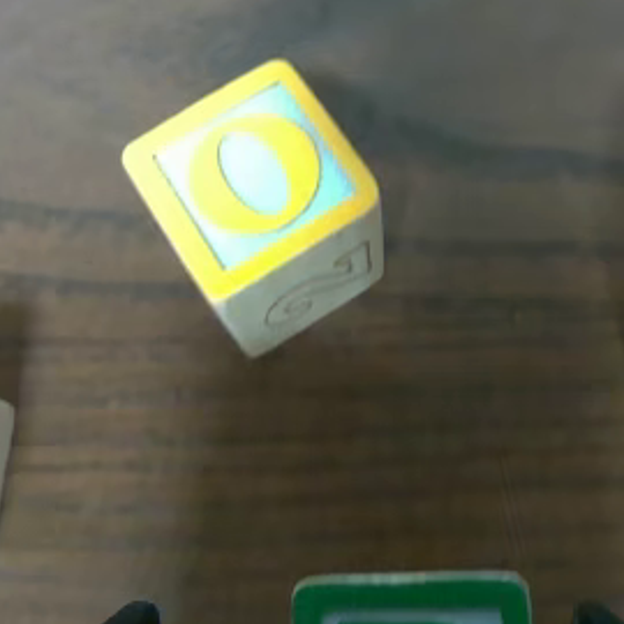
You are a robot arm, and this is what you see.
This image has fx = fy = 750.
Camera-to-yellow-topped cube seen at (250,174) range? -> 10.8 cm.
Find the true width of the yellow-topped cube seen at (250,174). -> 3.0 cm.
